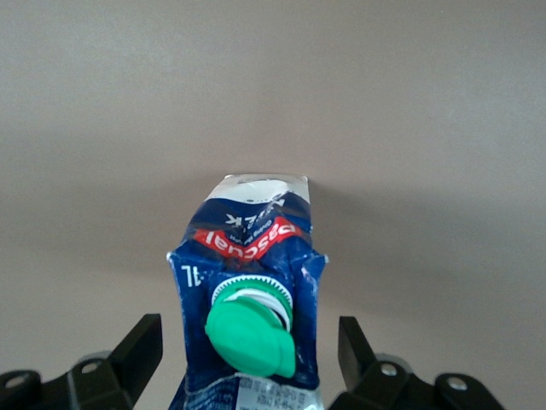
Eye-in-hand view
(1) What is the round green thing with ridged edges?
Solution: It is a plastic screw cap.
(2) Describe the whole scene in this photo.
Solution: A crumpled drink package sits between the two black jaws of a gripper at the bottom of the view. It is mostly dark blue with a white end, a red label and a green screw cap. The background is a plain, smooth greyish-beige surface with soft shadows.
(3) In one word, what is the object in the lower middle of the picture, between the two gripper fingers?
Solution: Carton
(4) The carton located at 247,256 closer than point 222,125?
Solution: yes
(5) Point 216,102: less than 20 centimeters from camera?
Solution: no
